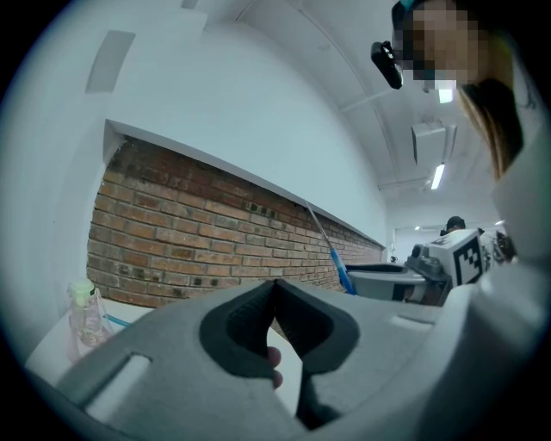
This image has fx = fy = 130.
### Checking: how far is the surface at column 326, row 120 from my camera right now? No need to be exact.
~45 inches

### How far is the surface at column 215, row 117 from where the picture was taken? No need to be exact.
~17 inches

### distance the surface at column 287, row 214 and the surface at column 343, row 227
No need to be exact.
~40 inches

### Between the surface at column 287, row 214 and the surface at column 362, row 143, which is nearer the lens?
The surface at column 287, row 214

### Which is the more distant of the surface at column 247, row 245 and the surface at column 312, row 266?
The surface at column 312, row 266

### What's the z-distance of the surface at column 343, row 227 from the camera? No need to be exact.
~60 inches

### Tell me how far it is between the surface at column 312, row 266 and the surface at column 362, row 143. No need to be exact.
~110 inches

